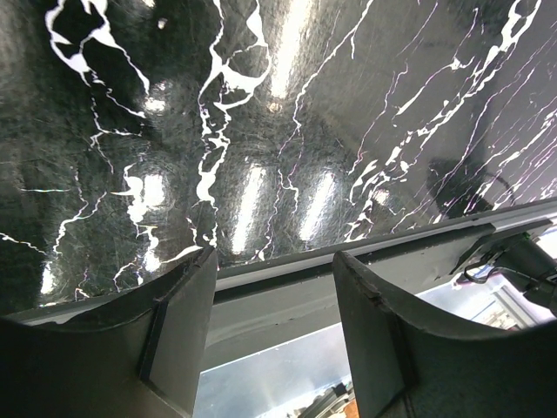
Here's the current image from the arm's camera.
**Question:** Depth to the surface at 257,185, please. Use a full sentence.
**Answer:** From where the picture was taken, the surface at 257,185 is about 7.2 in away.

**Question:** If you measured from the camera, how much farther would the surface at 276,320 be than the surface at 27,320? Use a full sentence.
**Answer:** The extra depth of the surface at 276,320 over the surface at 27,320 is 5.5 in.

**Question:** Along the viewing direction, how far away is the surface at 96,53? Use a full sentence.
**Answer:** From the viewpoint of this photo, the surface at 96,53 is 4.2 in away.

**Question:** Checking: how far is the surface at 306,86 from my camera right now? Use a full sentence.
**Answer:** In camera coordinates, the surface at 306,86 has a depth of 6.0 in.

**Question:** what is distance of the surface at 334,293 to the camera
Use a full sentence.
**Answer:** The distance from the camera to the surface at 334,293 is 13.4 in.

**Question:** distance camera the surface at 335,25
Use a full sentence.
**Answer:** The estimated depth of the surface at 335,25 from the camera is 5.4 in.

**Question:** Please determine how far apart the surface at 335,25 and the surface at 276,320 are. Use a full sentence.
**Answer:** A string stretched from the surface at 335,25 to the surface at 276,320 would measure 10.2 in.

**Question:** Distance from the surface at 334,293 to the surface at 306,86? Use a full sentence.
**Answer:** distance from the surface at 306,86 to the surface at 334,293 is roughly 9.4 in

